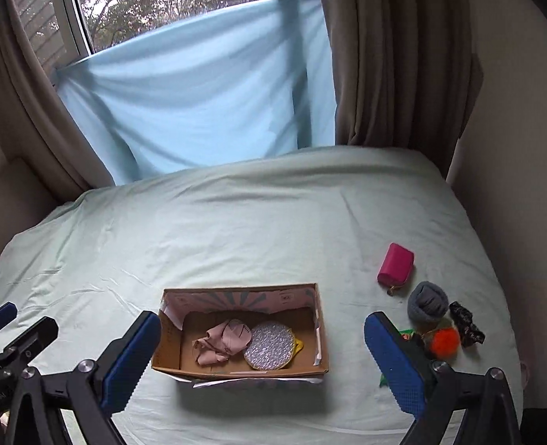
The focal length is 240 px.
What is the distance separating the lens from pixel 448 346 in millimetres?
306

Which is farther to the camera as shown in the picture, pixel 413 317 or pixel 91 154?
pixel 91 154

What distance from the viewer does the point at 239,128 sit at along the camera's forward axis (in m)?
0.93

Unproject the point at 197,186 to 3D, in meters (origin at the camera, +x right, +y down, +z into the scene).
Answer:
(-0.244, -0.118, 0.748)

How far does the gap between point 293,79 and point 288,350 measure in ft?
2.86

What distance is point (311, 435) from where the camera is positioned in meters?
0.28

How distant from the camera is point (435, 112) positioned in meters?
0.67

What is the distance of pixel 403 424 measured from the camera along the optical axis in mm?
261

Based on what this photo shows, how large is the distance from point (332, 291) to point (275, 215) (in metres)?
0.26

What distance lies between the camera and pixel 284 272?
518 mm

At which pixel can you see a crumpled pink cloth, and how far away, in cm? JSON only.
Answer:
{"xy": [222, 344], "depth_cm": 40.4}

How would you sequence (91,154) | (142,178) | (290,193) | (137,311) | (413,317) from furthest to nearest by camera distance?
(142,178) → (91,154) → (290,193) → (137,311) → (413,317)

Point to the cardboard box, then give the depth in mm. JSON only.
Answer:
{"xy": [302, 364], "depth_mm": 378}

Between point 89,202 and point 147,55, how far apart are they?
66.6cm

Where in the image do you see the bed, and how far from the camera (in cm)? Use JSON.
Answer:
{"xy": [222, 229], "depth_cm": 62.8}

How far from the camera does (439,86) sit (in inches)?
23.42

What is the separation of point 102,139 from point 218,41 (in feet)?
2.35

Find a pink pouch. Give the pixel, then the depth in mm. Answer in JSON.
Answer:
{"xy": [395, 263], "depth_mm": 449}

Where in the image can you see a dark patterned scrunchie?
[467,323]

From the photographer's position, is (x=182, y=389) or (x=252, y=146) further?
(x=252, y=146)

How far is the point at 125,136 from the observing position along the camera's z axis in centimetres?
91.0

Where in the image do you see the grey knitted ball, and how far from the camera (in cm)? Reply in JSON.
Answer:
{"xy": [428, 301], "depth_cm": 36.2}

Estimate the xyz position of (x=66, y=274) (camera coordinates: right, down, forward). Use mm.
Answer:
(-729, 164, 601)
